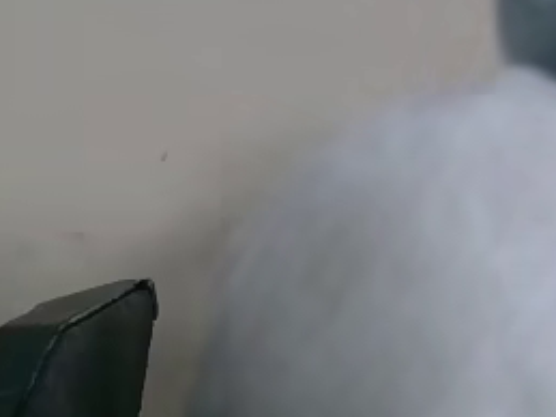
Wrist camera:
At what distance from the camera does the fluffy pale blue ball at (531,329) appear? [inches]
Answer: Estimated at 2.5 in.
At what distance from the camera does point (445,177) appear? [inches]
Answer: Estimated at 2.8 in.
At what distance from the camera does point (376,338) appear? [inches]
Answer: Estimated at 2.7 in.
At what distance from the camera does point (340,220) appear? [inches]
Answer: Estimated at 2.9 in.
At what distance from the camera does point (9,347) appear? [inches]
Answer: Estimated at 3.1 in.
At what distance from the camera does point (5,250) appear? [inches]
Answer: Estimated at 5.7 in.
